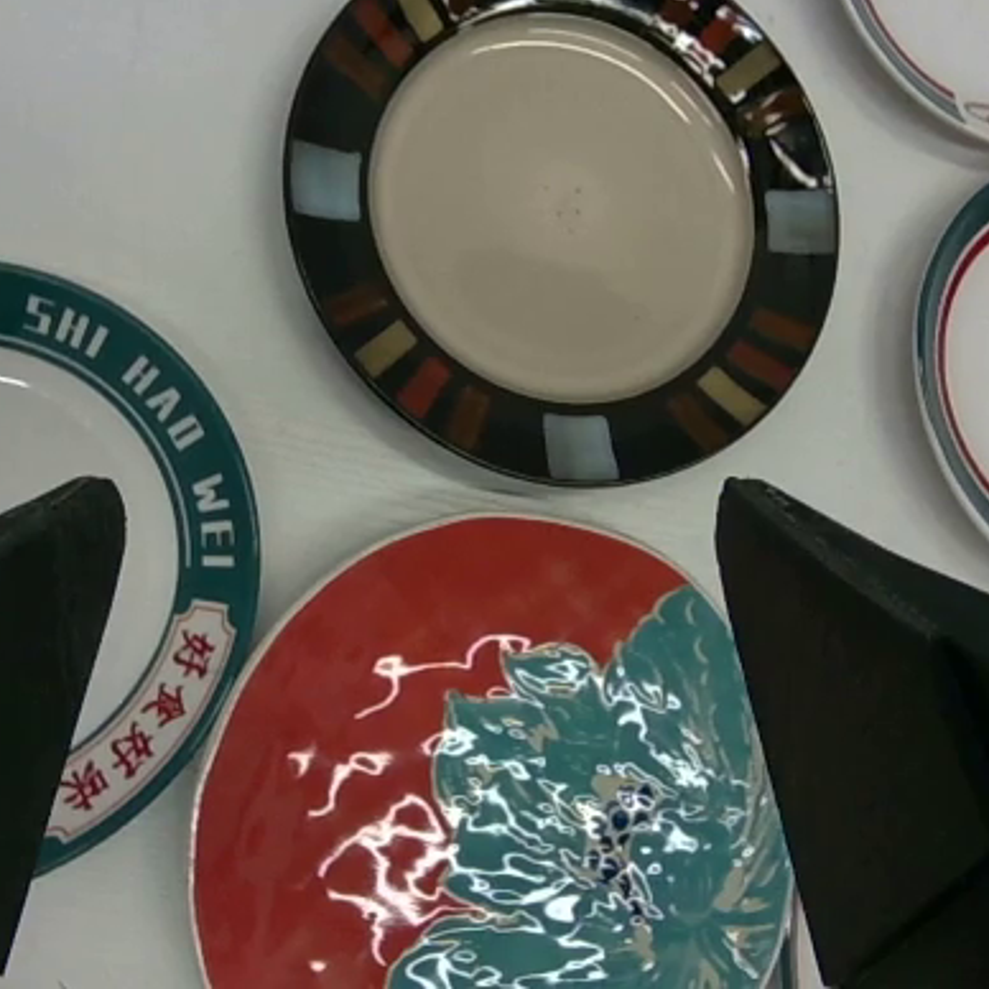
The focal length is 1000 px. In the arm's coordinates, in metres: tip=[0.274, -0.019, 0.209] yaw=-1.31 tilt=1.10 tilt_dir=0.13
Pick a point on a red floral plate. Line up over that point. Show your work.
Red floral plate: pixel (490, 773)
Where the gripper would land: (293, 553)
Error right in the picture ≈ 0.070 m
Error up in the picture ≈ -0.077 m
Picture right, in the arm's axes = (cos(yaw), sin(yaw)) = (cos(-1.31), sin(-1.31)) = (0.258, -0.966)
Picture up, in the arm's axes = (-sin(yaw), cos(yaw)) = (0.966, 0.258)
Move = error right · picture right + error up · picture up = 0.070 · (0.258, -0.966) + (-0.077) · (0.966, 0.258) = (-0.056, -0.087) m
Goal = tip + move = (0.274, -0.019) + (-0.056, -0.087) = (0.218, -0.106) m
Length of the move = √((-0.056)² + (-0.087)²) = 0.103 m
Lined up before moving (within 0.02 m)? 0.103 ≥ 0.02, so no
